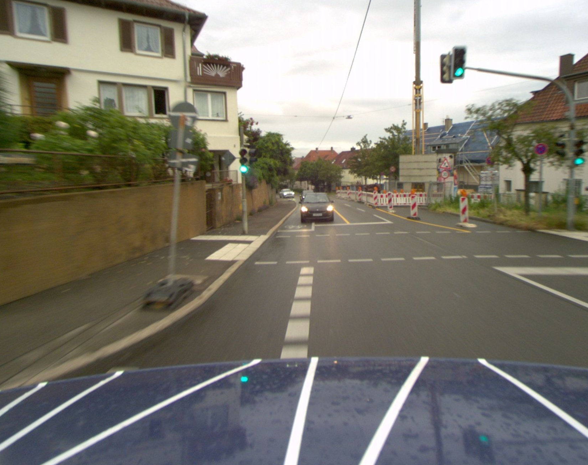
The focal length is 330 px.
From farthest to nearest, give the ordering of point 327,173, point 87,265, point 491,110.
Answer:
point 327,173 > point 491,110 > point 87,265

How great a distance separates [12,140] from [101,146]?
2.41 metres

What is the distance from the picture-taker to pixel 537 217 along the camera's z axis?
1262 cm

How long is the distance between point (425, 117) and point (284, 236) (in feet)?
73.0

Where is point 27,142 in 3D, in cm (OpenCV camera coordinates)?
(-439, -151, 557)

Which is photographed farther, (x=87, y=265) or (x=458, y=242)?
(x=458, y=242)

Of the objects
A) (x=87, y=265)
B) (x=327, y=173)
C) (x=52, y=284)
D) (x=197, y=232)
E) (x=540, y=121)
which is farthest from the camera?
(x=327, y=173)

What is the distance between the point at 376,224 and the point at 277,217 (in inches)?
265

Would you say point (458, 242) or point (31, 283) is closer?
point (31, 283)

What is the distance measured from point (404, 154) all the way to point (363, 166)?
438 inches

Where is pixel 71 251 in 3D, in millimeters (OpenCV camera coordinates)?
(-3607, 271, 5654)

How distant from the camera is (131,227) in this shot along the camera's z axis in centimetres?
727

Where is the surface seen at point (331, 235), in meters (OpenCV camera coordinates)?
(1.43, 0.07, 12.23)

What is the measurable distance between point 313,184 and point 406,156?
171ft

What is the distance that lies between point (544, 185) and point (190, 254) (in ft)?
73.1

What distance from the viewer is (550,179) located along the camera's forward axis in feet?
64.0

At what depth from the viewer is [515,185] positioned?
20843 millimetres

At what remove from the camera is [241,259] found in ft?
27.6

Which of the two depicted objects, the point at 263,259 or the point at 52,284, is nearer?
the point at 52,284

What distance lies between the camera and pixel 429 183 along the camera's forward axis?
26814 mm

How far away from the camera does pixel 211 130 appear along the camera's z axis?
1623cm

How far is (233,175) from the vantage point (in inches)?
673

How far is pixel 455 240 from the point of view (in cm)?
999
